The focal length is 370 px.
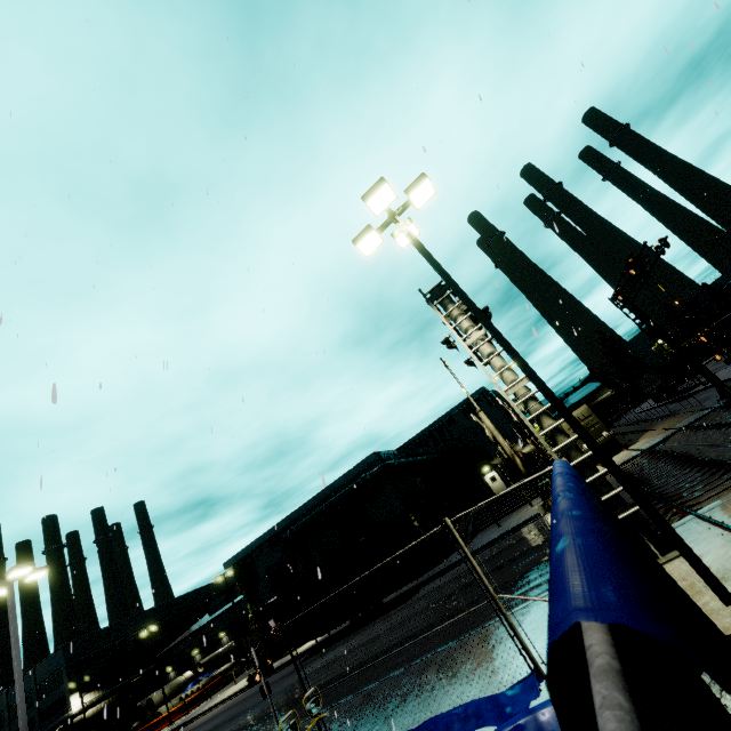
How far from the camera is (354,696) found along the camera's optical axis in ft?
39.5

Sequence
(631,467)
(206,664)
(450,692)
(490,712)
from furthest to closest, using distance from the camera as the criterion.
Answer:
(206,664) > (631,467) > (450,692) > (490,712)

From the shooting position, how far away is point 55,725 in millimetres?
46375

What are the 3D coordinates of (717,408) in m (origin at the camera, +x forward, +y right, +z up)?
(20.73, 19.99, -2.43)

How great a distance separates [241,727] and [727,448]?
86.4 ft

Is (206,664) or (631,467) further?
(206,664)

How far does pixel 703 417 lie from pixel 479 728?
916 inches

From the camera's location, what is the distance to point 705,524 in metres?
8.45

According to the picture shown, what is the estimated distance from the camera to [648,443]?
926 inches

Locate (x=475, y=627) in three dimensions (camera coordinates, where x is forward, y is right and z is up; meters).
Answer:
(12.12, 3.65, -8.69)

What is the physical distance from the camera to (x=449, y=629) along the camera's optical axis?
13547mm

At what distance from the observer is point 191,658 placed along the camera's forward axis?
5216 cm

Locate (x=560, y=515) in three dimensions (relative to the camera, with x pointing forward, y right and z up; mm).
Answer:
(1127, 600, -463)

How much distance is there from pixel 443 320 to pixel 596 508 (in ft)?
32.8

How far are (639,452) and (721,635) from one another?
23.9 m

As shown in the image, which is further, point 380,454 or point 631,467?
point 380,454

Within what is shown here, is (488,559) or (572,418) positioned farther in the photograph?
(488,559)

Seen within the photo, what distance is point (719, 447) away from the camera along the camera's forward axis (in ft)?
47.9

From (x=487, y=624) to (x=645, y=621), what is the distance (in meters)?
13.1

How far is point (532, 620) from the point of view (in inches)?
363

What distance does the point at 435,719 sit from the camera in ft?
23.0

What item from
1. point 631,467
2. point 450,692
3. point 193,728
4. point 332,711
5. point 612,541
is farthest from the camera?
point 193,728

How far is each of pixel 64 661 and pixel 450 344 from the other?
69.9m
